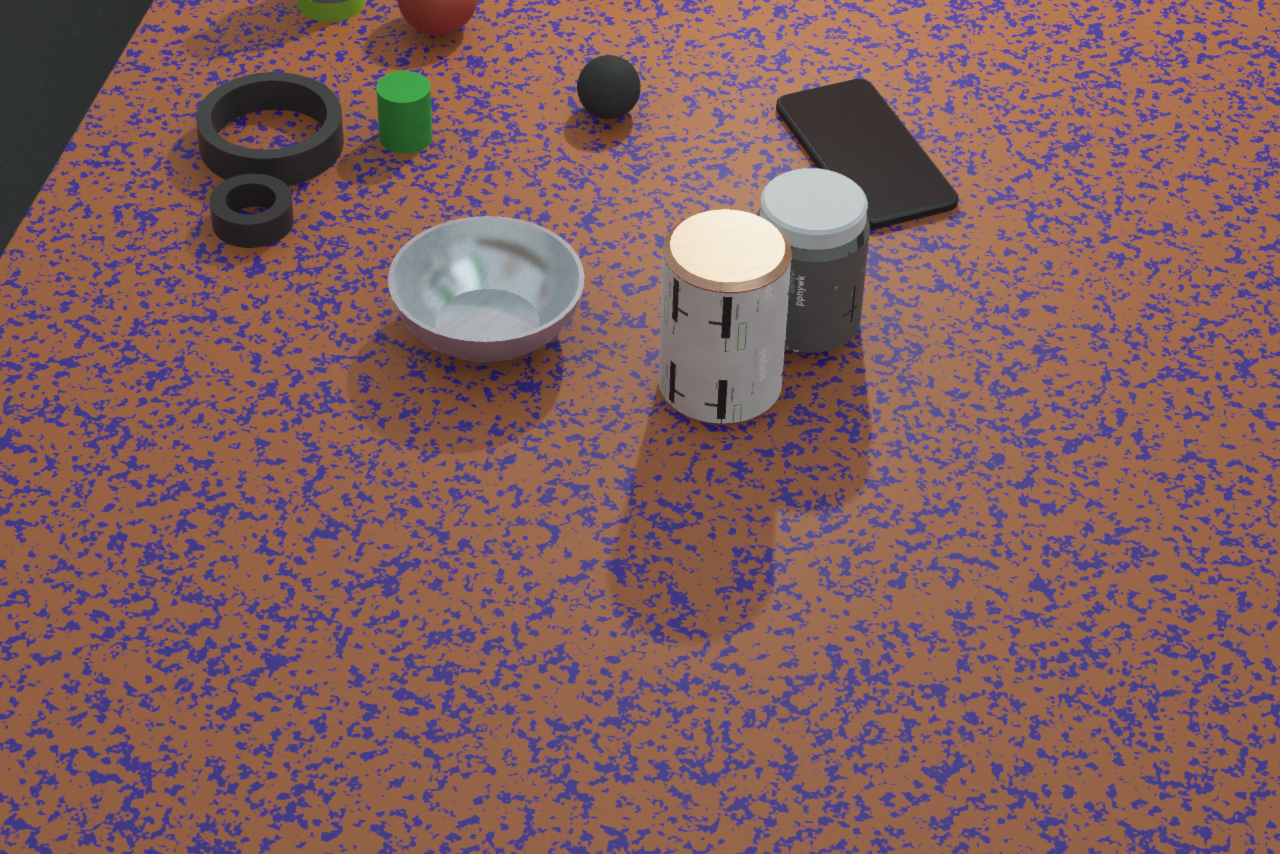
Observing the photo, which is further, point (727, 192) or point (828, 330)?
point (727, 192)

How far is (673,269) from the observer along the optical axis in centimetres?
155.1

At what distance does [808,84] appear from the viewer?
6.125 feet

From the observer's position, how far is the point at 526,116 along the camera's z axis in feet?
6.01

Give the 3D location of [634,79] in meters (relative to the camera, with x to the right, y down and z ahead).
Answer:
(-0.004, -0.231, 1.811)

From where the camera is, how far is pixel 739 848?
4.534 feet

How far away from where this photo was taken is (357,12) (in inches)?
75.48

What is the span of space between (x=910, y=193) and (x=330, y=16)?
1.438 feet

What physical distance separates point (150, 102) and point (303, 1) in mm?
143

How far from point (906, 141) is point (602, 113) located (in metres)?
0.20

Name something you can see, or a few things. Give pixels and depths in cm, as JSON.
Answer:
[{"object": "bowl", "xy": [486, 287], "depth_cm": 169.4}]

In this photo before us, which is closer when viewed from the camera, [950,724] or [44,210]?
[950,724]

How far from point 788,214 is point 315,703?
40.8cm

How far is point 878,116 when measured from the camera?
182.8 centimetres

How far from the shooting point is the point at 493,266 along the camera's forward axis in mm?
1696

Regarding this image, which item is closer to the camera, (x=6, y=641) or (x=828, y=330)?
(x=6, y=641)

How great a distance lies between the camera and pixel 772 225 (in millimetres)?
1577

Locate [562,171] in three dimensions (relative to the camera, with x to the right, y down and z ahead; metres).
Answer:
(-0.051, -0.168, 1.790)
